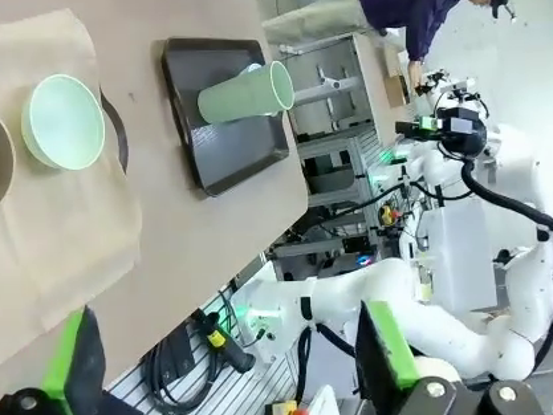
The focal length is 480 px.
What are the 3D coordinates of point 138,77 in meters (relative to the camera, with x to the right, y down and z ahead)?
(-0.218, -0.204, 0.720)

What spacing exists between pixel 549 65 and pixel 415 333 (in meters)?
4.840

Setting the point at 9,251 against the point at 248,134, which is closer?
the point at 9,251

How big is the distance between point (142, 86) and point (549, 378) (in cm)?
435.1

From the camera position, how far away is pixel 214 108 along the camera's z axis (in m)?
0.835

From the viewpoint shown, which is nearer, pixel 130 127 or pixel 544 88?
pixel 130 127

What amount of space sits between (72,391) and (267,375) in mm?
1173

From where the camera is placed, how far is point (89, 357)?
0.127m

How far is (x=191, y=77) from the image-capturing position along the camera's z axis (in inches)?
33.23

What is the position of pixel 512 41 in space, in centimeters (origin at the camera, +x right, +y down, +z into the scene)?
(263.7, -180.1, 468.7)

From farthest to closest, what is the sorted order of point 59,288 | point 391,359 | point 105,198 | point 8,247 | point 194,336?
1. point 194,336
2. point 105,198
3. point 59,288
4. point 8,247
5. point 391,359

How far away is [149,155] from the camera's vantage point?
720 mm

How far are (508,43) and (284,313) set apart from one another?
15.985 ft

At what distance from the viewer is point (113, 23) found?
0.678 m

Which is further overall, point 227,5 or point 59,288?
point 227,5

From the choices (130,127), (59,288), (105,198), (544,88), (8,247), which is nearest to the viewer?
(8,247)

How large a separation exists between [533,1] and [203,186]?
5.145 m

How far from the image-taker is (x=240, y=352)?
1.042m

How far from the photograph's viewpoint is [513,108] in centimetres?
493.0

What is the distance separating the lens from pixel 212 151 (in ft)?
2.868

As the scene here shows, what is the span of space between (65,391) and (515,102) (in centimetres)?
566.3

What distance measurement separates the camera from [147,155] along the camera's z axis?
720 mm

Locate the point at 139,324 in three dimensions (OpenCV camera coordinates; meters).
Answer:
(-0.192, 0.167, 0.651)
